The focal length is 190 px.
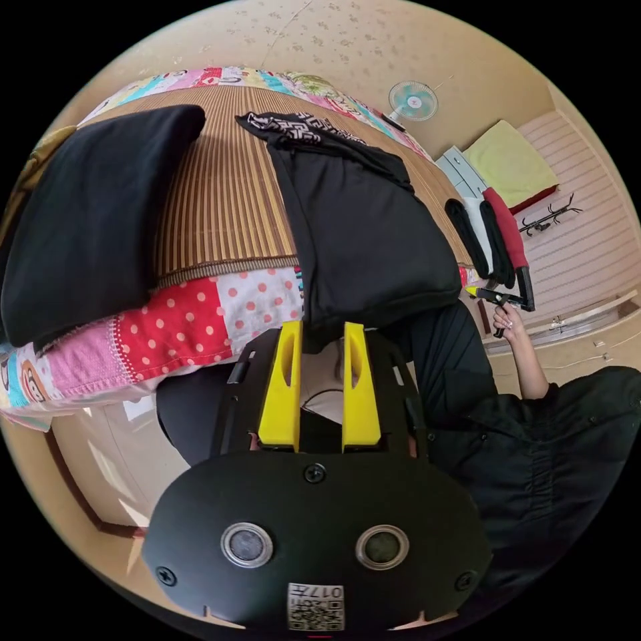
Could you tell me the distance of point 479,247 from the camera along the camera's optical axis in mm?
523

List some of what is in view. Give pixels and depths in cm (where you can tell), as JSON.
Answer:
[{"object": "patchwork quilt", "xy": [200, 320], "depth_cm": 14.9}, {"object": "bamboo mat", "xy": [220, 193], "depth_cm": 17.1}, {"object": "black-and-white patterned panel", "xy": [294, 127]}]

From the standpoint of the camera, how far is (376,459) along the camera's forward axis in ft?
0.160

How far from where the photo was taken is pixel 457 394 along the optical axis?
35.5 cm

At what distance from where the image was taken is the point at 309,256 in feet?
0.638

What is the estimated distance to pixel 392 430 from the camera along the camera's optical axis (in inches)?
2.47

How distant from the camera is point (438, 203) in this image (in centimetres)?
55.4

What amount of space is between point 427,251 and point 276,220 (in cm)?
29.2

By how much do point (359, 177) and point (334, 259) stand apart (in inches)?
9.32

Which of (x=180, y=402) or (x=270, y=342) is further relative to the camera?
(x=180, y=402)

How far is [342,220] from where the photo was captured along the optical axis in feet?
0.794

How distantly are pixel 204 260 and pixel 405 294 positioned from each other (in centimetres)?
26.9

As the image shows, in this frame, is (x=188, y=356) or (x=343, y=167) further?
(x=343, y=167)

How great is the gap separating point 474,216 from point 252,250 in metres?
0.826

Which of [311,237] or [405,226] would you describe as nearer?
[311,237]

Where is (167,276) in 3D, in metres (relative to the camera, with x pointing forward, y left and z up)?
(0.132, 0.138, 0.044)

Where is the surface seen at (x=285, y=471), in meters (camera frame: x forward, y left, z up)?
(0.045, 0.011, -0.043)

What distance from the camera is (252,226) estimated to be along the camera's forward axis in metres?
0.181
